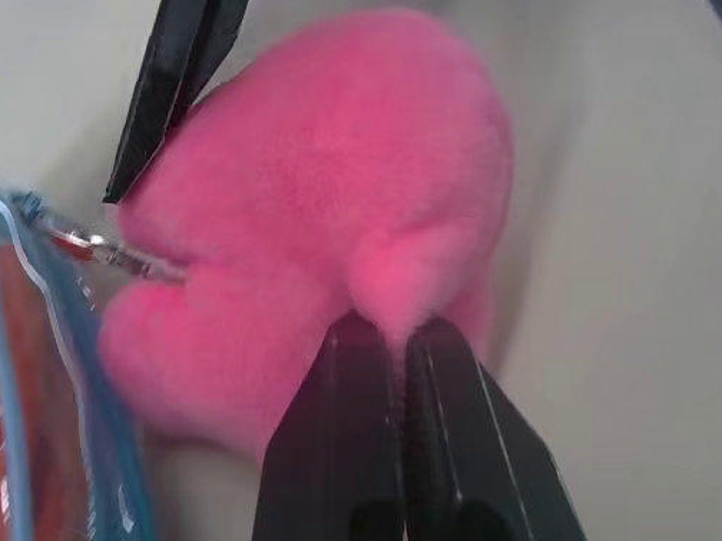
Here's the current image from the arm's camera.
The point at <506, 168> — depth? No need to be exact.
10 centimetres

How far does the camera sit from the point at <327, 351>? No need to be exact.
8 centimetres

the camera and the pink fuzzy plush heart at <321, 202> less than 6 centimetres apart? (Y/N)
N

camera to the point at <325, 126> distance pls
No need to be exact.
10 centimetres

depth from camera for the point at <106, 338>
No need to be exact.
11 centimetres

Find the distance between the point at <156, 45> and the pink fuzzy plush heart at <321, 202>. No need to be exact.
5 centimetres

